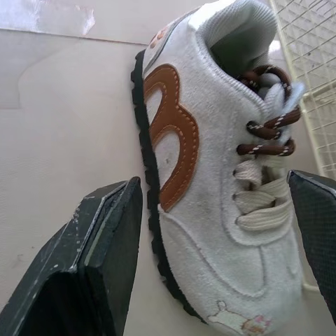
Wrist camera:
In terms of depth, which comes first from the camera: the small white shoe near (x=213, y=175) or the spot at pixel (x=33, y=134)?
small white shoe near (x=213, y=175)
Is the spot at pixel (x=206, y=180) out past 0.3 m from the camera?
no
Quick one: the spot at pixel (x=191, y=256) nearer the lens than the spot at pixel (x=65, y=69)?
yes
